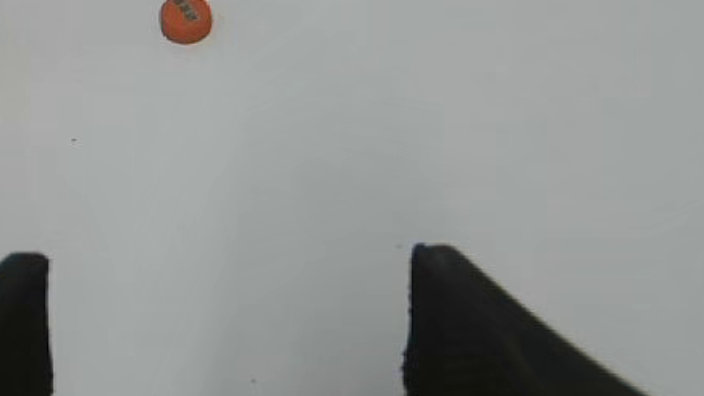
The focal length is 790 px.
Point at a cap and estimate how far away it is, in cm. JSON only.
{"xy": [184, 16], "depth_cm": 44.4}
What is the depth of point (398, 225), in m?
0.391
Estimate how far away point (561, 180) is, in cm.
41.1
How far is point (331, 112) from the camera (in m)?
0.431
